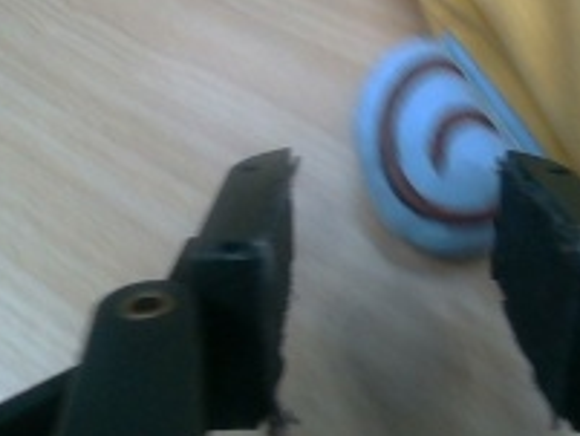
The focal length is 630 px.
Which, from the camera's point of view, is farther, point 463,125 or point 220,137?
point 220,137

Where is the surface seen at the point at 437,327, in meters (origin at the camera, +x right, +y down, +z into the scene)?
(0.029, 0.021, 0.122)

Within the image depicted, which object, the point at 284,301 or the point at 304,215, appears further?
the point at 304,215

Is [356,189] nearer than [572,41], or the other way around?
[572,41]

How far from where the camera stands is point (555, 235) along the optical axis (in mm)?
76

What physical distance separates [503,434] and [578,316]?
0.164ft

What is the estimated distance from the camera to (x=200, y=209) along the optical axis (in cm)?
13.7

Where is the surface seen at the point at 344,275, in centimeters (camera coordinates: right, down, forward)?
(1.1, 1.2, 12.8)

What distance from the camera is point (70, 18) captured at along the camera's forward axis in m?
0.165

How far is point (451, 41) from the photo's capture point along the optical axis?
0.124 metres

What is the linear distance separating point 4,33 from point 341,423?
0.129 metres

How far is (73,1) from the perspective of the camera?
6.61 inches

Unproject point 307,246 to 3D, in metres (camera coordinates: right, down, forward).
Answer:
(0.004, 0.006, 0.132)

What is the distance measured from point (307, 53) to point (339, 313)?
0.220ft

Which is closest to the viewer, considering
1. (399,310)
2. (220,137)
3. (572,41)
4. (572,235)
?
(572,235)

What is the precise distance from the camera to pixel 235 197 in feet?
0.287

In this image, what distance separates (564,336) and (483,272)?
2.06 inches

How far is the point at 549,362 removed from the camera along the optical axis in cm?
7.9

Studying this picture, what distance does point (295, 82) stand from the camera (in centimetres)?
15.1

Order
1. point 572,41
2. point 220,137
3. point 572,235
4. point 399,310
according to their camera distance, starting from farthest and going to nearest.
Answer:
point 220,137
point 399,310
point 572,41
point 572,235

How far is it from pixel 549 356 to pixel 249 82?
98mm

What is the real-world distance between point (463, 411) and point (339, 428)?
2.3 cm

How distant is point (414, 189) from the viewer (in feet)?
0.391
